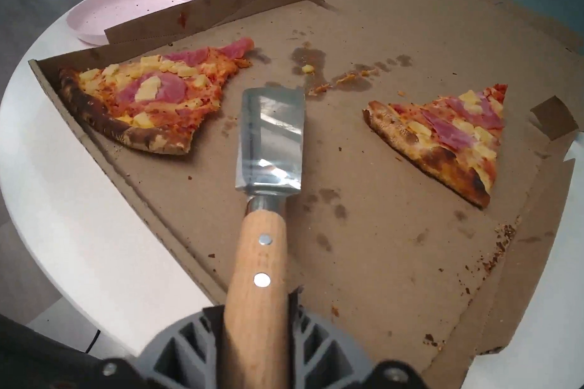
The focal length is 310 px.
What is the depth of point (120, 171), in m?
0.243
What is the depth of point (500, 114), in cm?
29.6
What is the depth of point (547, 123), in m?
0.290
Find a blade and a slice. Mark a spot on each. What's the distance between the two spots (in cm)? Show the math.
Blade: pixel (271, 134), depth ~ 19.2 cm
Slice: pixel (154, 99), depth ~ 27.8 cm
Difference across the image ~ 11.9 cm
Depth difference = 27.8 - 19.2 = 8.6 cm
Total distance = sqrt(difference across the image**2 + depth difference**2) = sqrt(11.9**2 + 8.6**2) = 14.7 cm
